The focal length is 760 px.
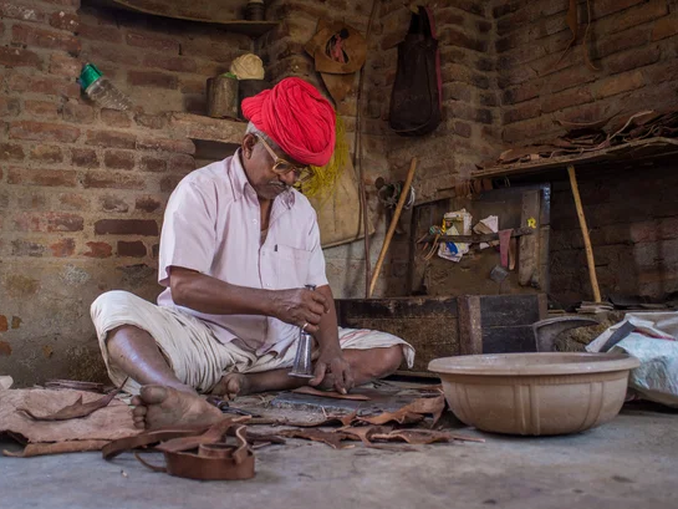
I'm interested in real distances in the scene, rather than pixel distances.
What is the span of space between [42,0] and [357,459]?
3021mm

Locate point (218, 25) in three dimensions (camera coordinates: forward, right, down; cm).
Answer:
(464, -74, -140)

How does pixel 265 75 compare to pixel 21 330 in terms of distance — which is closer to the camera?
pixel 21 330

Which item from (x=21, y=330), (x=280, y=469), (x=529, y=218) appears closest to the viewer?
(x=280, y=469)

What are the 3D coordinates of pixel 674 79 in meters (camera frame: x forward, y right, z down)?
(4.19, 1.84, -0.96)

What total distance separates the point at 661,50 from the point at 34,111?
3382 millimetres

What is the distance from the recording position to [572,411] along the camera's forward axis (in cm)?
205

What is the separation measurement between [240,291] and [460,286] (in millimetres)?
2210

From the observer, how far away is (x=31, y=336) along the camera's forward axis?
12.2 ft

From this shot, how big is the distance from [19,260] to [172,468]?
234 centimetres

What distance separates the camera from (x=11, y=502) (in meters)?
1.51

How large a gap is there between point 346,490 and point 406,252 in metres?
3.58

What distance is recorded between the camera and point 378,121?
17.0ft

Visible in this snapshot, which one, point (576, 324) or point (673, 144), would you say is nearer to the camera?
point (576, 324)

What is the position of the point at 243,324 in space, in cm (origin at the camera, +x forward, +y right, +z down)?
(317, -40, 29)

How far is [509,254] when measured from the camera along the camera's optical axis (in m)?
4.55

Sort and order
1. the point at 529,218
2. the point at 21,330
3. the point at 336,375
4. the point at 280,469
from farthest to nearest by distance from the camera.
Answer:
1. the point at 529,218
2. the point at 21,330
3. the point at 336,375
4. the point at 280,469

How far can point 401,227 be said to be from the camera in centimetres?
512

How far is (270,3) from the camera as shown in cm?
487

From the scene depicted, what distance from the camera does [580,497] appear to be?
4.97 ft

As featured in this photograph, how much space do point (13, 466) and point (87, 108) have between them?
250 cm

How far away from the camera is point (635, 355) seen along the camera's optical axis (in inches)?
102

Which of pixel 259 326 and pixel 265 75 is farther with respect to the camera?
pixel 265 75
